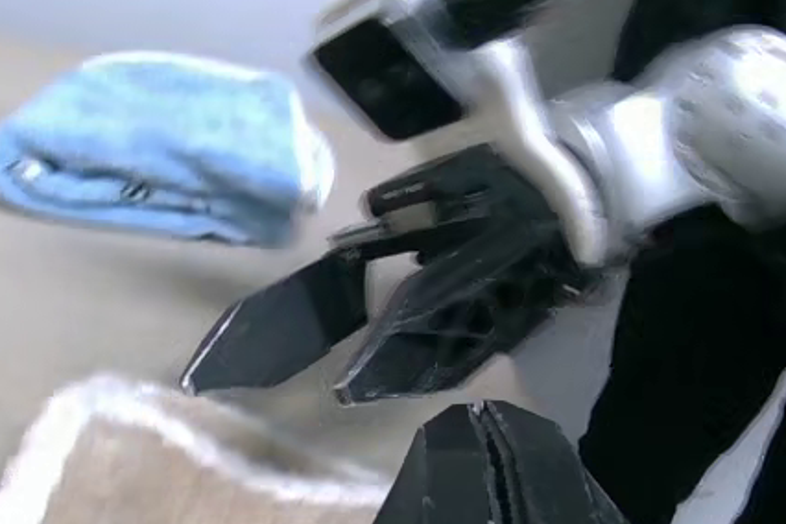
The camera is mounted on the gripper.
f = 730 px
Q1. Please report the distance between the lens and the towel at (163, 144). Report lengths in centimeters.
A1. 35 cm

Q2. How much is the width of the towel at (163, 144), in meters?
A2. 0.16 m

